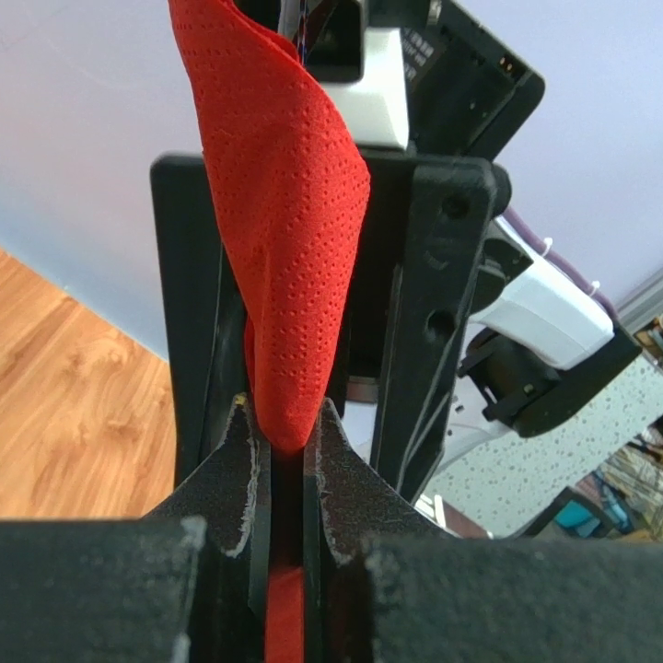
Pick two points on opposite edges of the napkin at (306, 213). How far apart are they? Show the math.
Physical size ≈ 2.9 cm
Endpoints: (219, 232), (366, 201)
Size in the image = √((366 − 219)² + (232 − 201)²) = 150 px
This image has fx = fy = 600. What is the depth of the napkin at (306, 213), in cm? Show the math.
Distance from the camera = focal length × physical size ÷ size in the image = 600 × 2.9 ÷ 150 = 11.6 cm
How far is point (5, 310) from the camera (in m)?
0.695
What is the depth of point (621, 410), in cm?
251.0
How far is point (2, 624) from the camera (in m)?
0.030
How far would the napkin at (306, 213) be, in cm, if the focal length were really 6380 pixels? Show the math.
Distance from the camera = focal length × physical size ÷ size in the image = 6380 × 2.9 ÷ 150 = 123.3 cm
